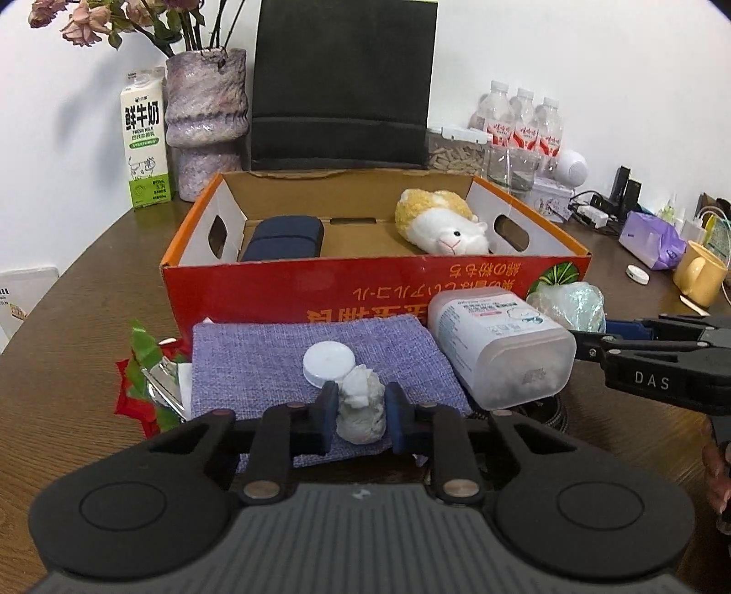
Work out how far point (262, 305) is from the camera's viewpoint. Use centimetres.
20.7
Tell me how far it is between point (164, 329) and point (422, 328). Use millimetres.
200
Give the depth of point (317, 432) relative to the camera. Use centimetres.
9.3
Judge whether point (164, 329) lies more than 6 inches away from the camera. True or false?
True
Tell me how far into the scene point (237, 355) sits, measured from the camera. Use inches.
7.2
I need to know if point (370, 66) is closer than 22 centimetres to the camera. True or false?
False
